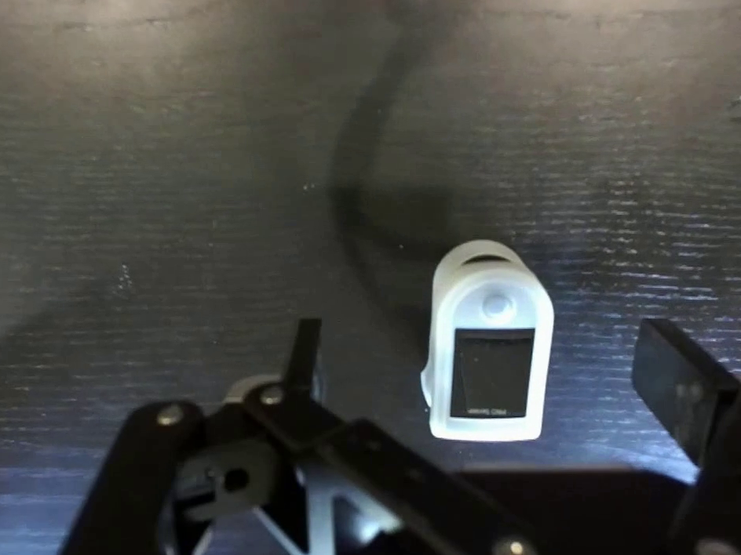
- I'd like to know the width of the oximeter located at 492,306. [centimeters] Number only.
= 3.5
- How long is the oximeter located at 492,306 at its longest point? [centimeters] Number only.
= 6.5
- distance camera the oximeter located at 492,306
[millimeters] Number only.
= 163
